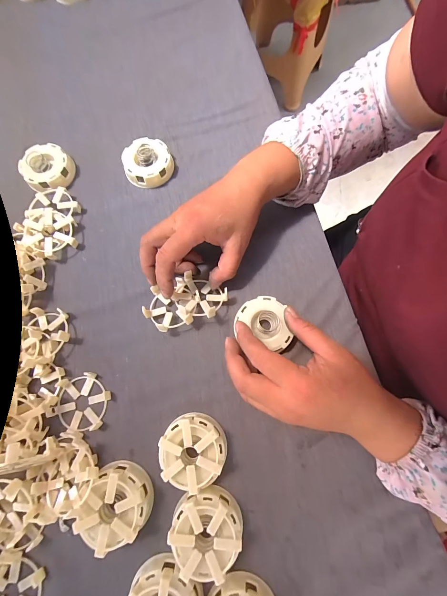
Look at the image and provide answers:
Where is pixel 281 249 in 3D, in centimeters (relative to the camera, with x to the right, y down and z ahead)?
(7.3, -6.1, 33.7)

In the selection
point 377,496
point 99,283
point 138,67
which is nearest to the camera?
point 377,496

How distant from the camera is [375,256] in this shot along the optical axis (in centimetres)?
26.8

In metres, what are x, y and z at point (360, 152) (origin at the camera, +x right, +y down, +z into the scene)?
(0.163, -0.174, 0.320)

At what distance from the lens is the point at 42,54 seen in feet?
1.47

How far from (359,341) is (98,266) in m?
0.33

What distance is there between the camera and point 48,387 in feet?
0.98

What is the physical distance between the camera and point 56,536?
26.3cm

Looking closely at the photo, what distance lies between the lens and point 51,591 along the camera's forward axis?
25.4 centimetres

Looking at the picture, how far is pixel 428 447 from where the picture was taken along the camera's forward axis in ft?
0.73

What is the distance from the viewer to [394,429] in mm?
226

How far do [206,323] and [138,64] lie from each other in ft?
1.35

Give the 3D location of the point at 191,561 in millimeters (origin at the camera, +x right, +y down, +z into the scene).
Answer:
(-28, 230, 233)

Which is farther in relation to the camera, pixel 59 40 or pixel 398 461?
pixel 59 40

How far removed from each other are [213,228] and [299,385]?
0.17 meters

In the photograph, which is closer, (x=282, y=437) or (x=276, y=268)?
(x=282, y=437)

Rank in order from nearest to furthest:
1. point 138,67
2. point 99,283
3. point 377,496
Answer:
point 377,496 < point 99,283 < point 138,67

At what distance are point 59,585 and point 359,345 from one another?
1.251 feet

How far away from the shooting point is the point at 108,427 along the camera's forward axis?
0.29 m

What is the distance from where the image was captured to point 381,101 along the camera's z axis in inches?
11.79

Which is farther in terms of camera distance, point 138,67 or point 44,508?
point 138,67

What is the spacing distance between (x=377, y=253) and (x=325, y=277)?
7.2 centimetres

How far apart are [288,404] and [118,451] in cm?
18.7
